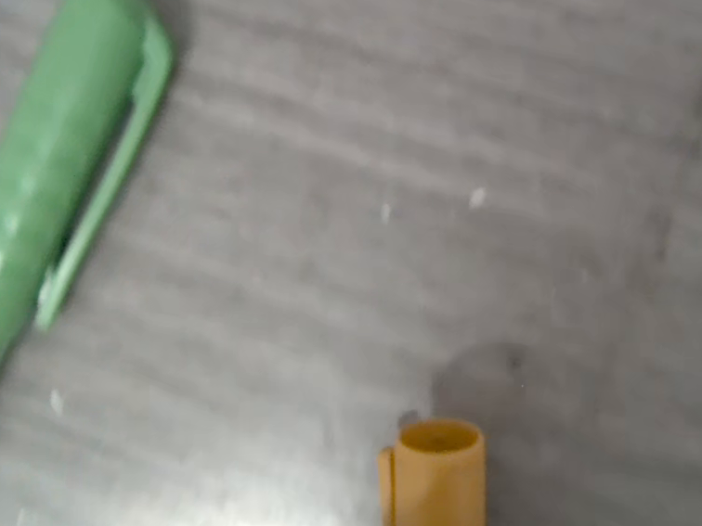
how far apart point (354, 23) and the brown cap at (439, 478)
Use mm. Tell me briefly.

My estimate is 63 mm.

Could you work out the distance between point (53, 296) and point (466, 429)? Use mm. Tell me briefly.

It comes to 69 mm.

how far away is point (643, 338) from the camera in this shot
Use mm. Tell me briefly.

That's 89 mm.

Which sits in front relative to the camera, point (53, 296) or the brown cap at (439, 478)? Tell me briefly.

That's the brown cap at (439, 478).

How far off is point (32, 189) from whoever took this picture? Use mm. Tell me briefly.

Somewhere near 100 mm.

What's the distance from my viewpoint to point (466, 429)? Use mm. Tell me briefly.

Looks like 90 mm.

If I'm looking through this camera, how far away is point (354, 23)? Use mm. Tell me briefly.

That's 93 mm.

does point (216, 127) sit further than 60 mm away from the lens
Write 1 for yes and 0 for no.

1

